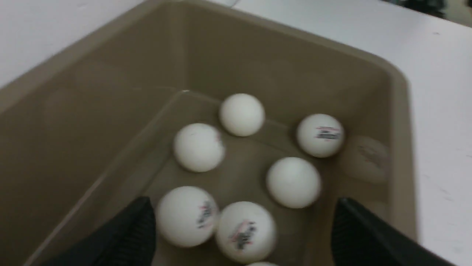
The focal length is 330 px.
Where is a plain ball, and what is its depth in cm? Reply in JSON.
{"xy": [199, 146], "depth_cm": 26.2}
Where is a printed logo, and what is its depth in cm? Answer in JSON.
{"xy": [240, 237], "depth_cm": 21.8}
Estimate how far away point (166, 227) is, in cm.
22.2
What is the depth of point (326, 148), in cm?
29.8
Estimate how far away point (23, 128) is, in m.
0.187
